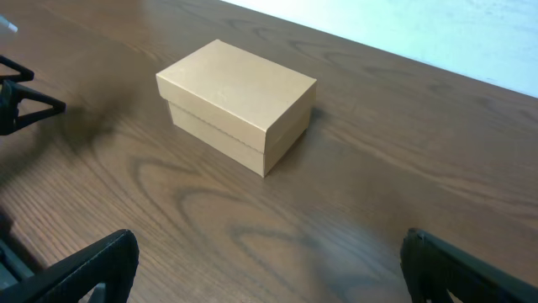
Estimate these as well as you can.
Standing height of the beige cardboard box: 11 cm
